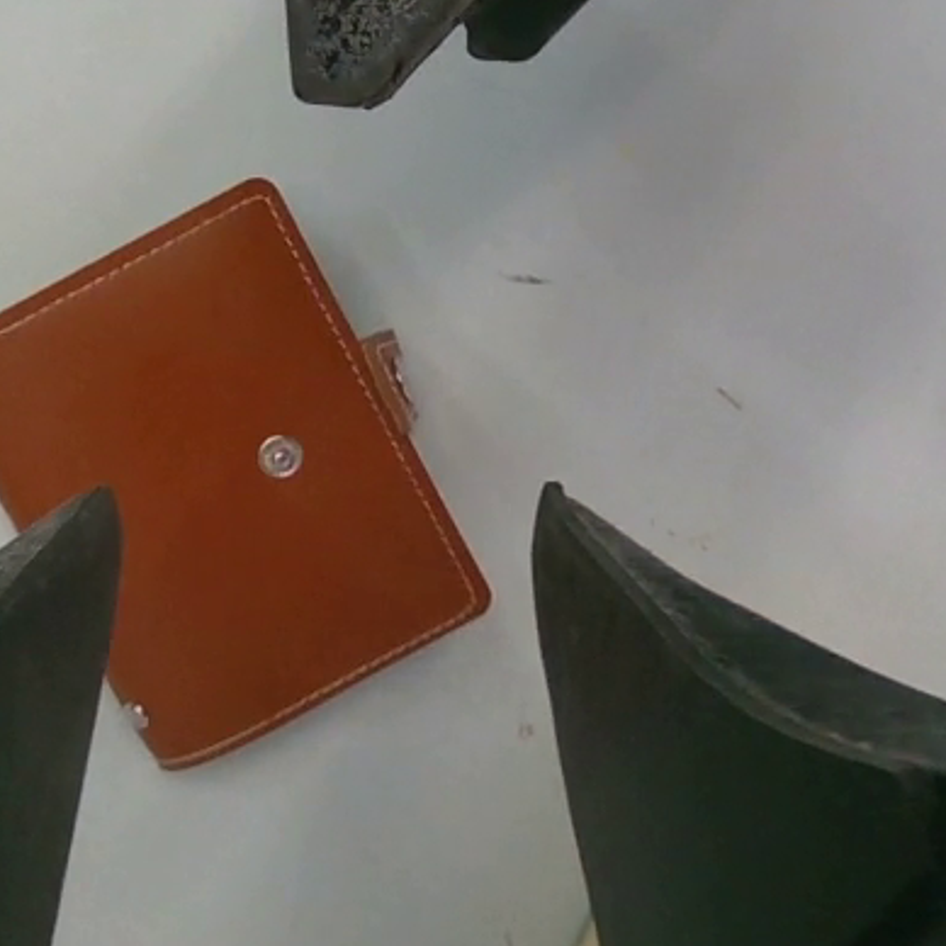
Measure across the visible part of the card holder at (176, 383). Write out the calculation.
Actual size ≈ 10.2 cm
Edges: (106, 258), (344, 688)
Size in pixels = sqrt((344 - 106)^2 + (688 - 258)^2) = 491 px
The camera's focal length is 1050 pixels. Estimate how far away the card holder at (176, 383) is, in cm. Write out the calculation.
Depth = focal length * actual size / size in pixels = 1050 * 10.2 / 491 = 21.8 cm
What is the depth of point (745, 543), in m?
0.291
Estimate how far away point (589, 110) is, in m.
0.264
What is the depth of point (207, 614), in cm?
21.8
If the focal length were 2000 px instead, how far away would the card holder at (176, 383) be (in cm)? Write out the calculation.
Depth = focal length * actual size / size in pixels = 2000 * 10.2 / 491 = 41.5 cm
